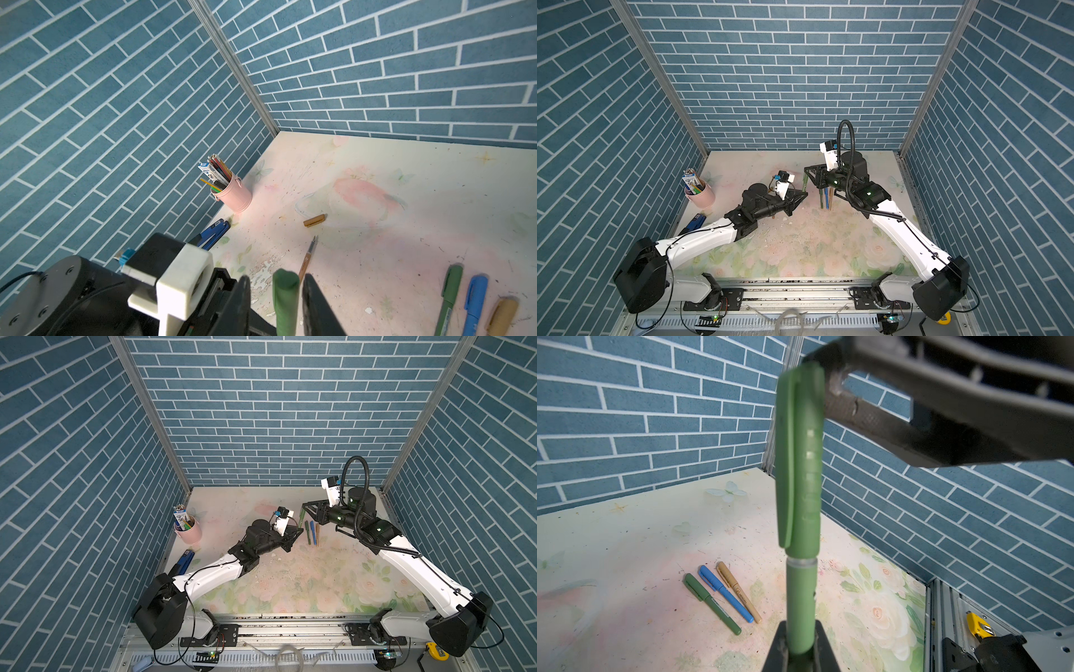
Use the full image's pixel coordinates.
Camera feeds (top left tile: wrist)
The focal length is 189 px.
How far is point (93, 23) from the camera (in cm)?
47.0
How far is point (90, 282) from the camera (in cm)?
14.8
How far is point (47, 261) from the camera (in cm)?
49.2
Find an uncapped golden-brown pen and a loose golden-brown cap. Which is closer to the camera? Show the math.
Uncapped golden-brown pen: pixel (308, 257), depth: about 44.7 cm
Loose golden-brown cap: pixel (314, 220), depth: about 49.4 cm
Comparison: 44.7 < 49.4
Closer: uncapped golden-brown pen
